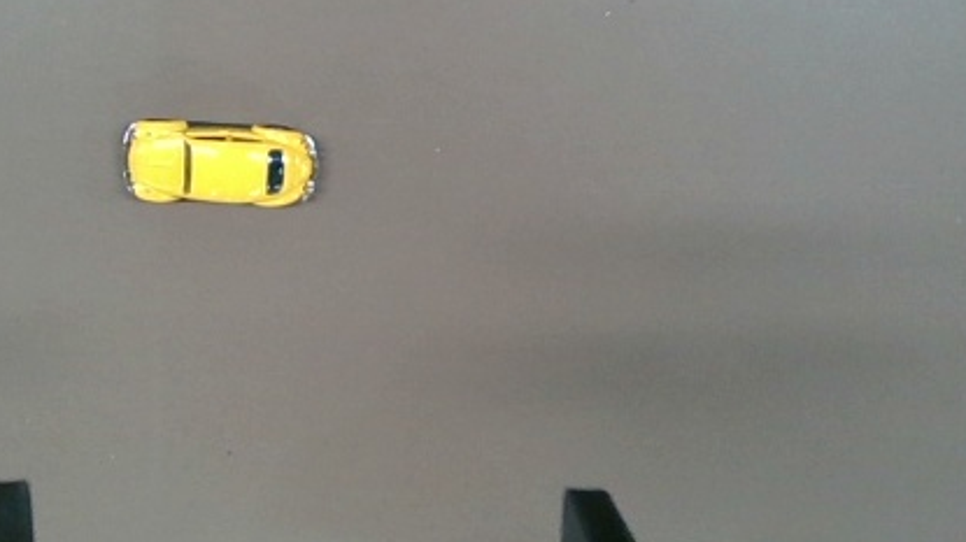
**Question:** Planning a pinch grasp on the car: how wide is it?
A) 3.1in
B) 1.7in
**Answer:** B

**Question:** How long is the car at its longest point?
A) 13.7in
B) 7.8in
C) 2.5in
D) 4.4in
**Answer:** D

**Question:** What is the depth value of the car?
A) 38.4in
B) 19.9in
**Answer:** B

